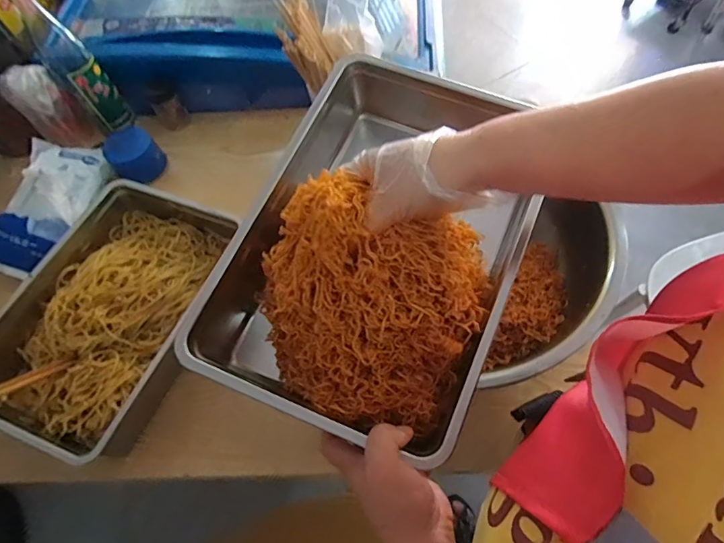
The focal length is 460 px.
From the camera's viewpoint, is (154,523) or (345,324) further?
(154,523)

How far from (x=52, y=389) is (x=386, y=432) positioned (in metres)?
0.47

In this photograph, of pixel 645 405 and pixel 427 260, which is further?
pixel 427 260

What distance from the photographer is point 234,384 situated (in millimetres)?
359

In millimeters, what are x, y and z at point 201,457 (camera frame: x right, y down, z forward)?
(-186, 218, 565)

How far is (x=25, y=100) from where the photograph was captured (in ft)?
2.50

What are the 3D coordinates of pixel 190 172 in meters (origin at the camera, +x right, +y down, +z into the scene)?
(-0.271, -0.160, 0.776)

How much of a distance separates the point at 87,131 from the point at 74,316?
0.37m

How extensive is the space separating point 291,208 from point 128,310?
1.229 ft

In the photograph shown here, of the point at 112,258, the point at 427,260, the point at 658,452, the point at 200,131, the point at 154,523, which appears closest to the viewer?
the point at 658,452

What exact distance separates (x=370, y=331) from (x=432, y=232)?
8.9cm

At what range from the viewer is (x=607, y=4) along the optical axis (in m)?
2.06

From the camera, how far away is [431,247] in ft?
1.14

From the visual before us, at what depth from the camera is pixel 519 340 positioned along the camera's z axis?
0.55 m

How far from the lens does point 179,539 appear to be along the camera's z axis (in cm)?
118.3

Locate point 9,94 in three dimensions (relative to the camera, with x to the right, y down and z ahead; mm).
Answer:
(-531, -269, 762)

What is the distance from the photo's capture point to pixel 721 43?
196.1 cm

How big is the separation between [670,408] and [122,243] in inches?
27.14

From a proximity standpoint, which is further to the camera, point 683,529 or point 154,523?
point 154,523

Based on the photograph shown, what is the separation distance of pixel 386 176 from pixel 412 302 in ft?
0.31

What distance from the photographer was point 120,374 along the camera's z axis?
58.0 centimetres

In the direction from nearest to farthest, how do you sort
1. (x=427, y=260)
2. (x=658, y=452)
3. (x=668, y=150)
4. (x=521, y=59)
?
(x=658, y=452), (x=668, y=150), (x=427, y=260), (x=521, y=59)

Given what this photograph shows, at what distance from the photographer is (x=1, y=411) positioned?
61.8cm
